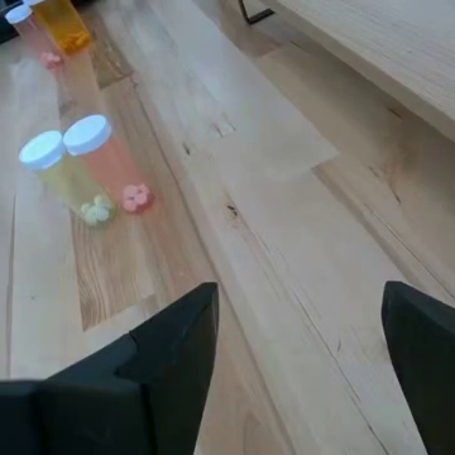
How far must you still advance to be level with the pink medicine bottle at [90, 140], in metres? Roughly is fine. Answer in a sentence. The approach depth from the fingertips to the pink medicine bottle at [90, 140] is about 0.13 m.
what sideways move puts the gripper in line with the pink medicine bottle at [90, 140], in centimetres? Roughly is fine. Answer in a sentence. To line the gripper up with the pink medicine bottle at [90, 140], it needs to move 11 cm left.
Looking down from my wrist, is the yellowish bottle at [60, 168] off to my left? Yes
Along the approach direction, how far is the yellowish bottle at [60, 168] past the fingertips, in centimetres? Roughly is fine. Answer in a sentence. The along-axis distance from the fingertips to the yellowish bottle at [60, 168] works out to 14 cm.
